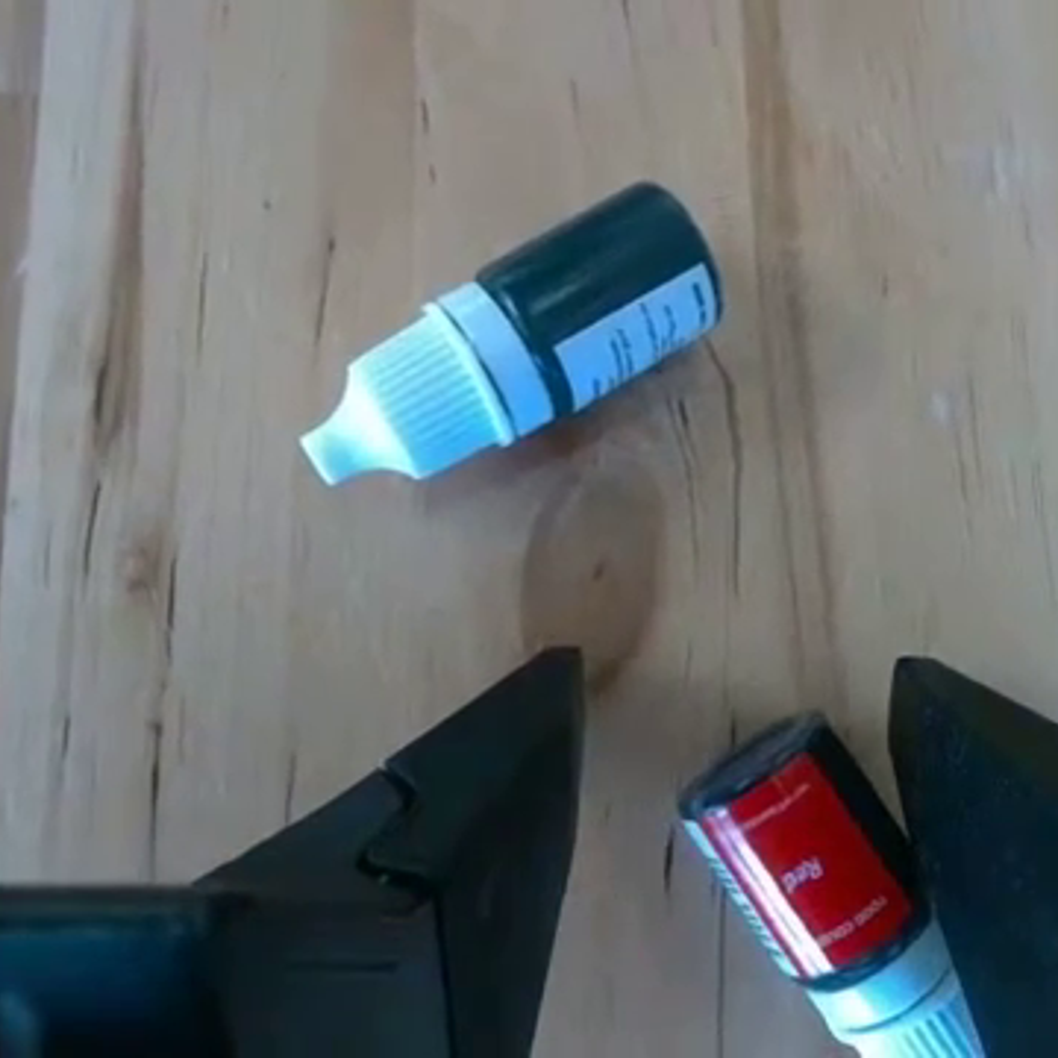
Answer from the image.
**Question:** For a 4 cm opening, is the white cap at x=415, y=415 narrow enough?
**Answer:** Yes.

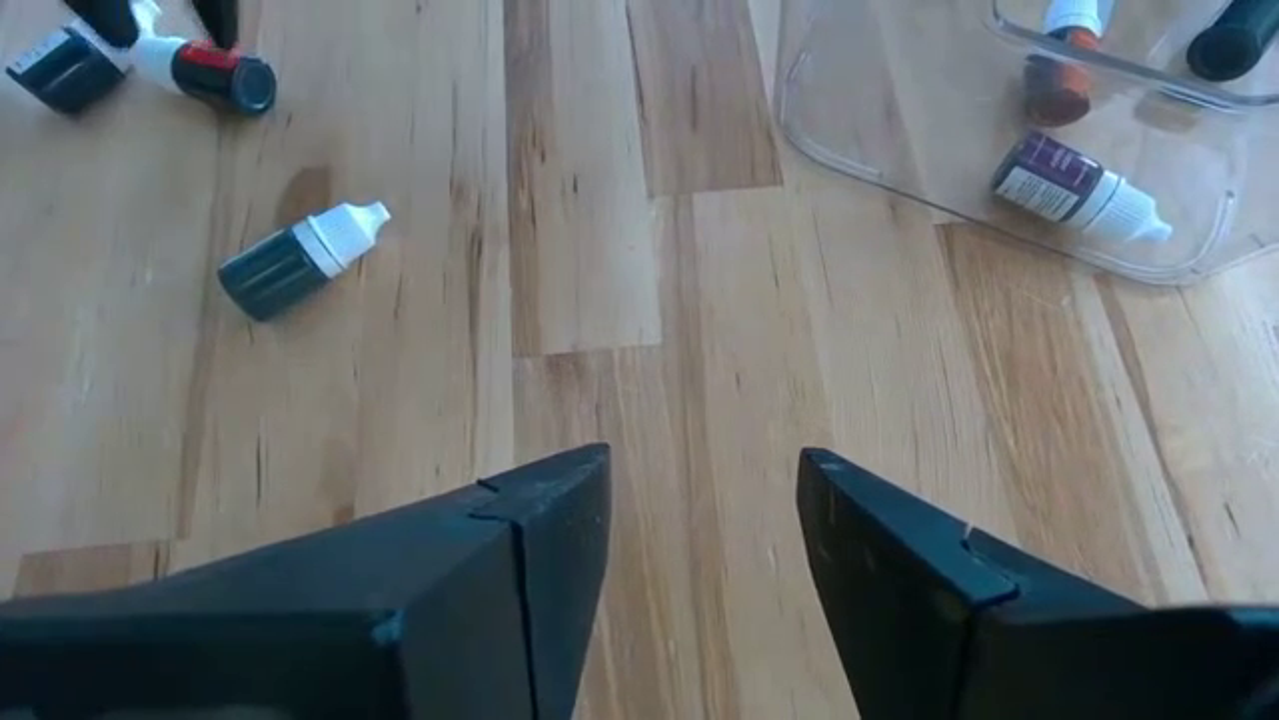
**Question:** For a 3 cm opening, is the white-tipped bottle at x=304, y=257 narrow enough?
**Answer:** Yes.

